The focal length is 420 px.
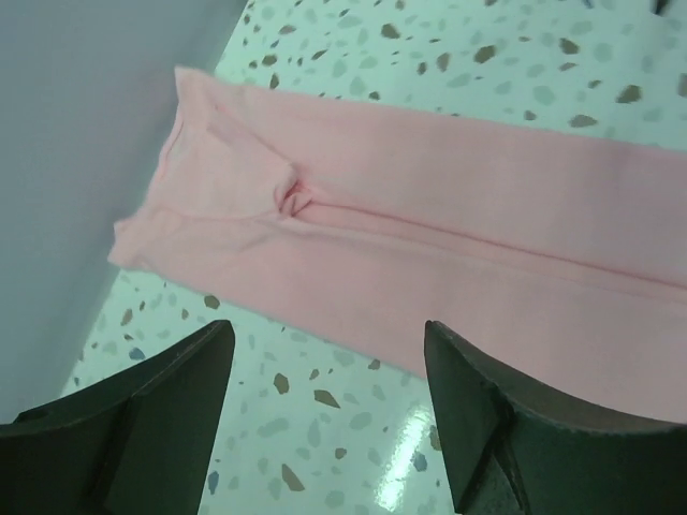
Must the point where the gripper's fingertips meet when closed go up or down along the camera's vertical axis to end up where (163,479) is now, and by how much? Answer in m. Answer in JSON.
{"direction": "down", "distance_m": 0.024}

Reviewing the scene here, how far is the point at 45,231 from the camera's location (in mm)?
412

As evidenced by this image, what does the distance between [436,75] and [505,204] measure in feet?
0.48

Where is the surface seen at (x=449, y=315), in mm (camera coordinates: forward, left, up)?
(345, -81, -45)

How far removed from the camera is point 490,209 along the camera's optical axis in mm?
354

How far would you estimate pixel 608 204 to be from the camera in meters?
0.33

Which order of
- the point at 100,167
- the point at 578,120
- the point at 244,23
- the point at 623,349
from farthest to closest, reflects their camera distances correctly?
the point at 244,23
the point at 100,167
the point at 578,120
the point at 623,349

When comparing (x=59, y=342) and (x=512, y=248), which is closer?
(x=512, y=248)

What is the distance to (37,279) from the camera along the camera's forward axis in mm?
420

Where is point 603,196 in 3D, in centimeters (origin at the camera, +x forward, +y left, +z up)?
(32.8, -20.0, 5.1)

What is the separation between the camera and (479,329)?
0.34 meters

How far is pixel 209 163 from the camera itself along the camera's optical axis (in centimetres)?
46.2

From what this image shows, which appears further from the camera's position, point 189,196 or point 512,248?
point 189,196

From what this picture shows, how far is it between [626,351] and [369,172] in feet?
0.83

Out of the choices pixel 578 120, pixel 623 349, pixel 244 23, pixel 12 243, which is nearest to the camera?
pixel 623 349

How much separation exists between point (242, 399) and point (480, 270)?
0.24 meters

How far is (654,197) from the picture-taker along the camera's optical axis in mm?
317

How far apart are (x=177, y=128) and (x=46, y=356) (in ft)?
0.97

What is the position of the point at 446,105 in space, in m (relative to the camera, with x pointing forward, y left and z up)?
(0.389, -0.089, 0.145)

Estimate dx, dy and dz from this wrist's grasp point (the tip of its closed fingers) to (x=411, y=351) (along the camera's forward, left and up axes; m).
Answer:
(0.200, -0.059, -0.051)

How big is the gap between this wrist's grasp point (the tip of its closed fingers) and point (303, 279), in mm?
248

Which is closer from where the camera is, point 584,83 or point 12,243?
point 584,83

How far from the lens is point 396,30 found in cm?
42.5

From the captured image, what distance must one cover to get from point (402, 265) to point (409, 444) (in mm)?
147

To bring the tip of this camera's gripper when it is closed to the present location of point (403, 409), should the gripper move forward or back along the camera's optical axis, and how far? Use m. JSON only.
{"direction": "forward", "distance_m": 0.192}

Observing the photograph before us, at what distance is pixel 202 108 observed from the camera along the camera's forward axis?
48.0cm

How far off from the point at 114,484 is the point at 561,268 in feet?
1.08
